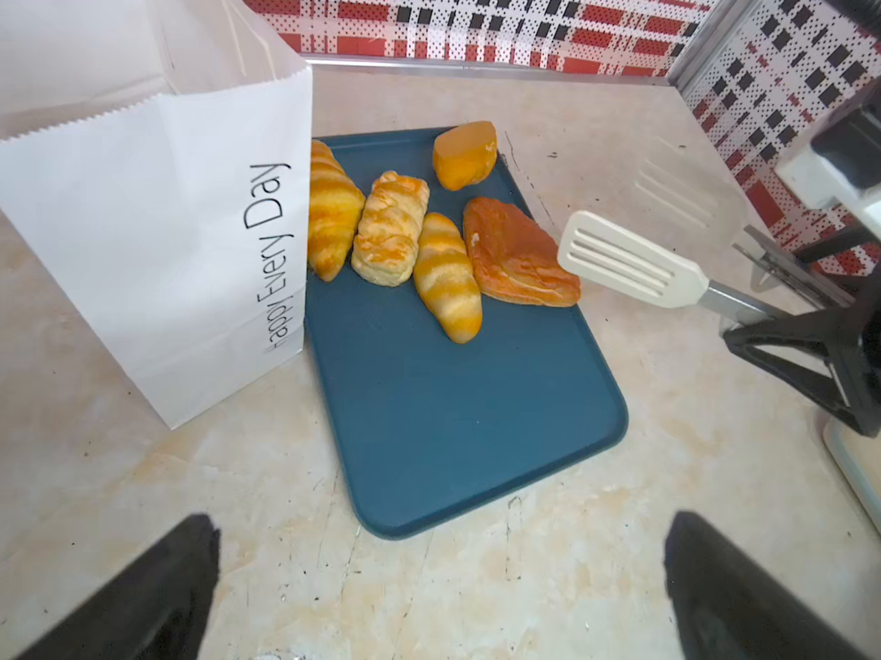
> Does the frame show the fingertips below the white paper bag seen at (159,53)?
Yes.
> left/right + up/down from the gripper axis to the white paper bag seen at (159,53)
The gripper should go 210 mm to the left and 73 mm up.
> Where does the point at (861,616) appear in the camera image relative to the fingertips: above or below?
The point at (861,616) appears below the fingertips in the camera image.
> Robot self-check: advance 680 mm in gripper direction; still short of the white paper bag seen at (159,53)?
No
